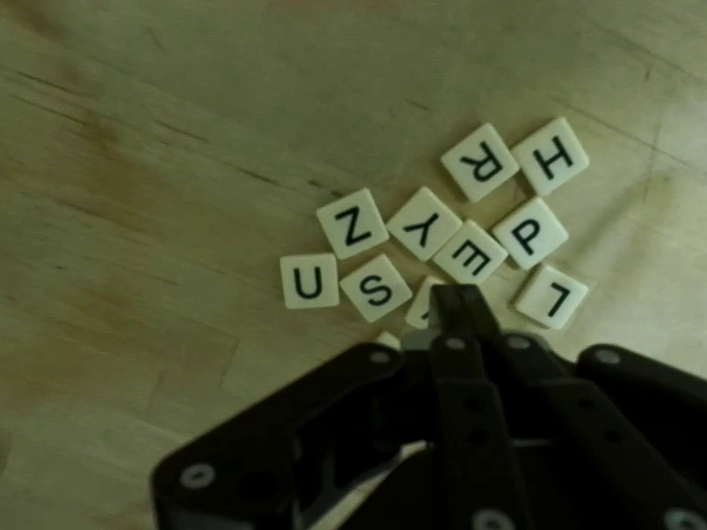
[request] How far apart are point [20, 79] and point [523, 143] in real space, point to point?
[reply] ~15.6cm.
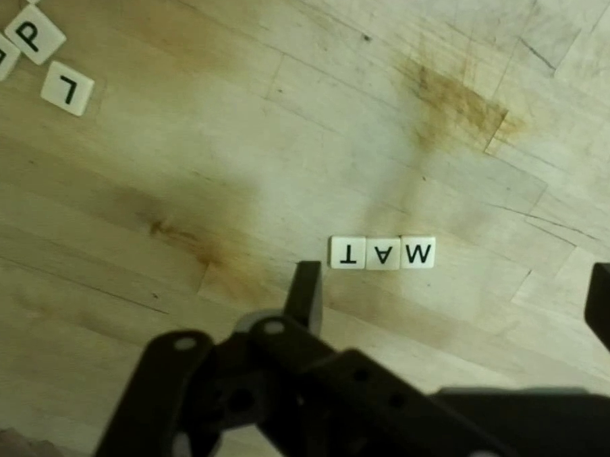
[request] How far apart are point [78, 41] and point [514, 404] in real space, point to point?
[reply] ~23.6cm.
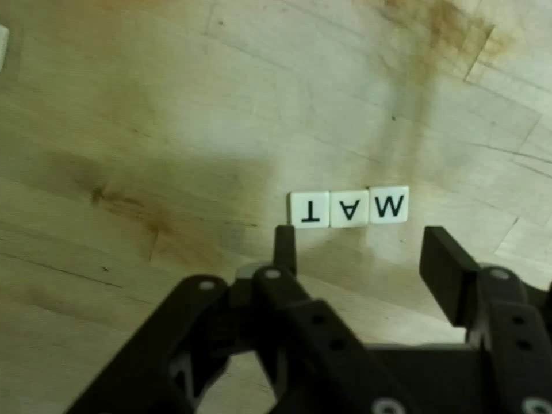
[request] How far apart are point [385, 267] and point [434, 351] in real space, point to point?
[reply] ~13.0cm.
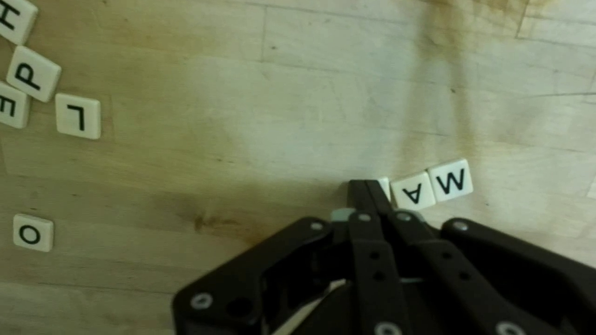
[request] How far apart are point [556, 50] and point [514, 17] in real space, point to point?
[reply] ~2.5cm.
